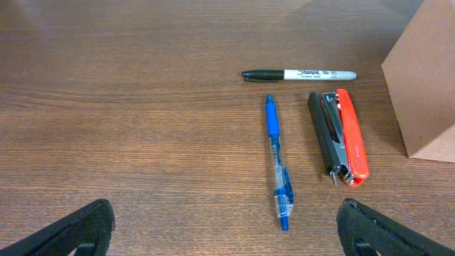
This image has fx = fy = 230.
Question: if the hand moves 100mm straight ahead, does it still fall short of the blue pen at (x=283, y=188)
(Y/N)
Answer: N.

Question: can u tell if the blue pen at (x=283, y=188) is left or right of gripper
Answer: Right.

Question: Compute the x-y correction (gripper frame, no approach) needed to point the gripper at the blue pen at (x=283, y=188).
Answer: Right 49mm, down 63mm.

